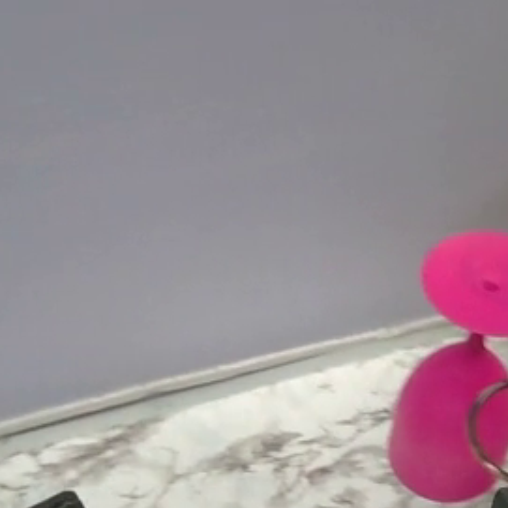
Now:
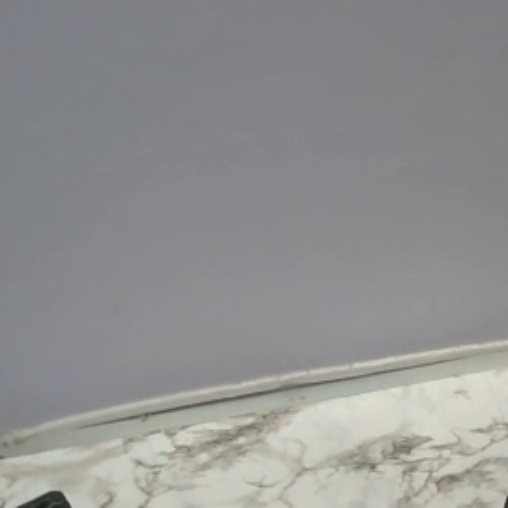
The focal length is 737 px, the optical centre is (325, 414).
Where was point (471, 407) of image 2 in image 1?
[336, 400]
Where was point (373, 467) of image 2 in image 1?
[245, 467]
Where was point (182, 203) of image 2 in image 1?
[24, 213]
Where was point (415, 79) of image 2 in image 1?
[252, 82]
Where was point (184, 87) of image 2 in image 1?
[15, 93]
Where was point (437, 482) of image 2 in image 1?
[309, 476]
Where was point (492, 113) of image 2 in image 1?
[330, 114]
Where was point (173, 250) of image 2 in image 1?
[19, 262]
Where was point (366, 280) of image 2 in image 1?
[223, 282]
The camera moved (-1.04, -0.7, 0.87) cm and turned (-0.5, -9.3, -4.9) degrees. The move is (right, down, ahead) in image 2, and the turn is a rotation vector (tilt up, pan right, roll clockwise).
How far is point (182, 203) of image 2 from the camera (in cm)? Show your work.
Match in image 1: (24, 213)
Lens distortion: small
Corrected for the turn = (24, 213) rotated by (0.5, 9.3, 4.9) degrees = (173, 197)
Disparity in x = 173 − 182 = -9 px, too small to triangulate
Estimated depth ≈ 59.9 cm
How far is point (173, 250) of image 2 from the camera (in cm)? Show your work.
Match in image 1: (19, 262)
Lens distortion: small
Corrected for the turn = (19, 262) rotated by (0.5, 9.3, 4.9) degrees = (164, 244)
Disparity in x = 164 − 173 = -9 px, too small to triangulate
Estimated depth ≈ 63.2 cm
